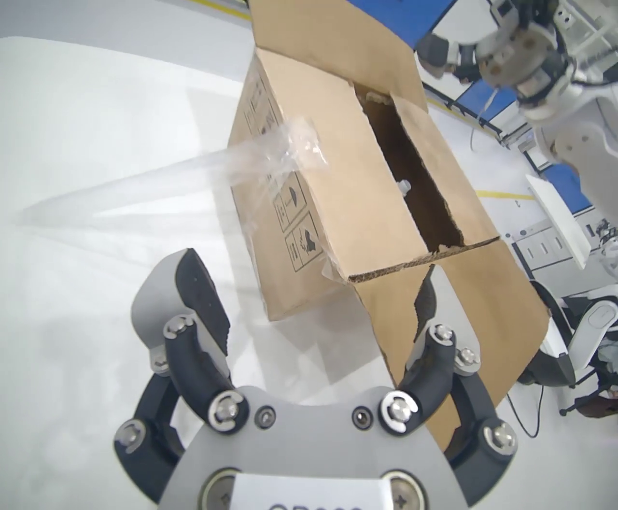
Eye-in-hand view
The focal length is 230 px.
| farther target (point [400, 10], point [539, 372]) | point [400, 10] |
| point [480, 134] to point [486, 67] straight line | 15.7 ft |
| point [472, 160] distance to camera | 10.0 ft |
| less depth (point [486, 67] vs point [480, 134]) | point [486, 67] |
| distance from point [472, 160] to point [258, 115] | 12.4 ft |
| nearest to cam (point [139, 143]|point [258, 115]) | point [258, 115] |
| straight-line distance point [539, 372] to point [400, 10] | 10.7 ft |
